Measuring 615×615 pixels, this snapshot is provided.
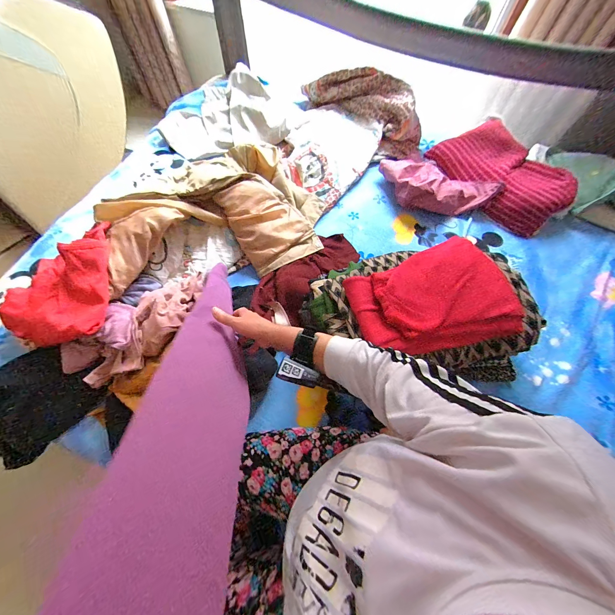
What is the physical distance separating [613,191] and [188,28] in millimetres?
2266

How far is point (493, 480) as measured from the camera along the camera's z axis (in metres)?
0.178

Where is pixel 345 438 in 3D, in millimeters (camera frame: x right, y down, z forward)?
(74, 256, 515)

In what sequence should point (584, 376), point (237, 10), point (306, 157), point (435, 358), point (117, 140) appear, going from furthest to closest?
point (117, 140)
point (237, 10)
point (306, 157)
point (584, 376)
point (435, 358)

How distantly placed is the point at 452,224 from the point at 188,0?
5.976ft

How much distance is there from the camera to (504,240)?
0.866 metres

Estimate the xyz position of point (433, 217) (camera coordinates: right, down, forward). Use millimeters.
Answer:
(418, -298, 881)

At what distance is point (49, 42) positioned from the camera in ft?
3.043

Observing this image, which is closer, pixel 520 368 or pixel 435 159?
pixel 520 368

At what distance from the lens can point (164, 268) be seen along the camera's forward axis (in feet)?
2.486

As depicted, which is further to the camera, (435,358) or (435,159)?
(435,159)

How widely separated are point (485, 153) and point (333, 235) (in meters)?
0.588

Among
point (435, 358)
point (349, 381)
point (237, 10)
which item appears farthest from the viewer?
point (237, 10)

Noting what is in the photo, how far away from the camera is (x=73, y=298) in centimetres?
60.6

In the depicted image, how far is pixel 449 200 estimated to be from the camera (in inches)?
33.73

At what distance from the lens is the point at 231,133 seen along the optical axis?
988mm

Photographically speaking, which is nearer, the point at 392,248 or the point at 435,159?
the point at 392,248

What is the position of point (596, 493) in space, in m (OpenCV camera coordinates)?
(0.165, 0.106, 0.152)

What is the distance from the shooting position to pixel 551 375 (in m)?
0.685

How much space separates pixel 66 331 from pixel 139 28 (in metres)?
1.827

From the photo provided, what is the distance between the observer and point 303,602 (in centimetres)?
27.6

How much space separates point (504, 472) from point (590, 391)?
2.484 ft

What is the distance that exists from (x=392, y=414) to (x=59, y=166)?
5.072ft
